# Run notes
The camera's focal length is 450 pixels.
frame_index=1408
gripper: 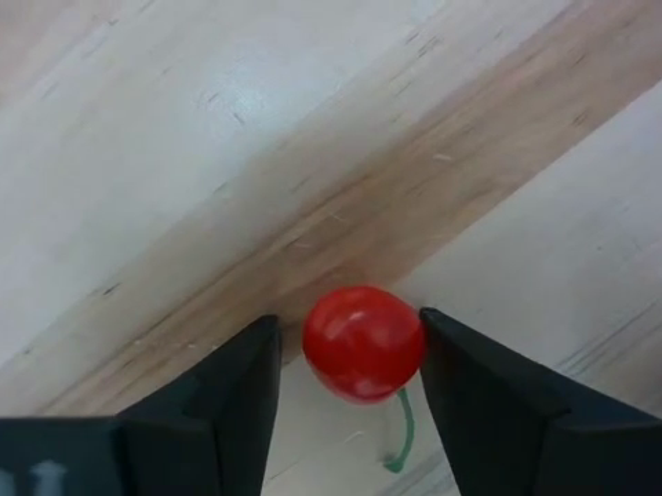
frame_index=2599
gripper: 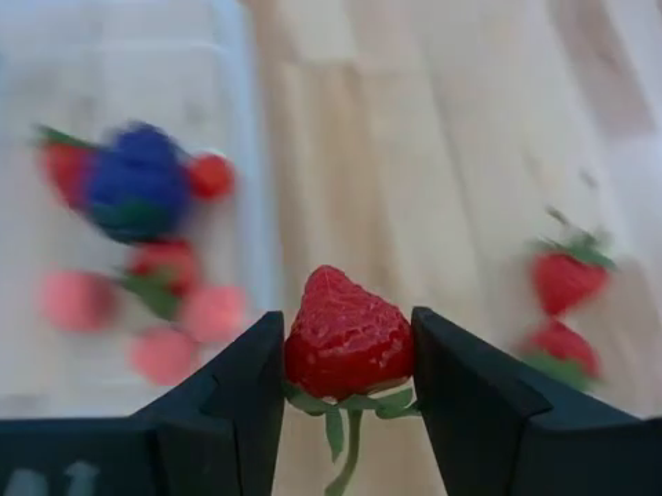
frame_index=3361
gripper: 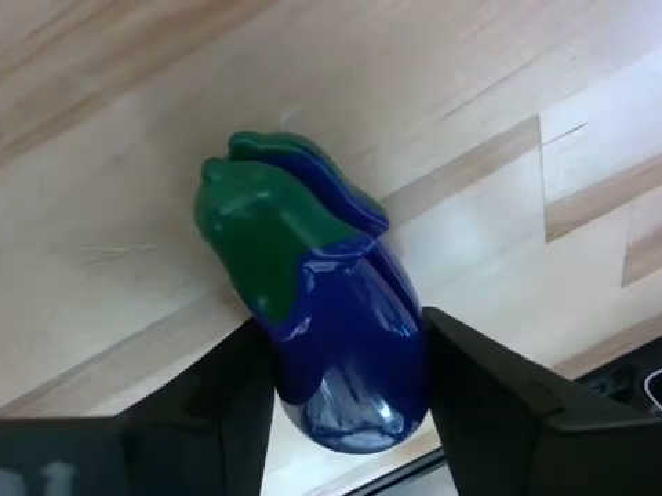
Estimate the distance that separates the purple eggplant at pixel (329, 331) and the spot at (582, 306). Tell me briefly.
Looks like 9.7 cm.
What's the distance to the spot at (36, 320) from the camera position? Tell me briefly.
Approximately 7.9 cm.
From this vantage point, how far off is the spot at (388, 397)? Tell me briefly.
8.6 cm.
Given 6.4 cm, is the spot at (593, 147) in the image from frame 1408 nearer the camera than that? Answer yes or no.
No
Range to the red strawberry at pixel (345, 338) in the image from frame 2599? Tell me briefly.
Close to 9.6 cm.
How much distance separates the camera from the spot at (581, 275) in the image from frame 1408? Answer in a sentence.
It's about 11.1 cm away.
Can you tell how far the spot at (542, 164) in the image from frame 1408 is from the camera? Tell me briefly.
Depth: 10.6 cm.
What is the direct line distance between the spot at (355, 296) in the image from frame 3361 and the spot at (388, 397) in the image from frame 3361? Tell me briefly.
Roughly 2.3 cm.
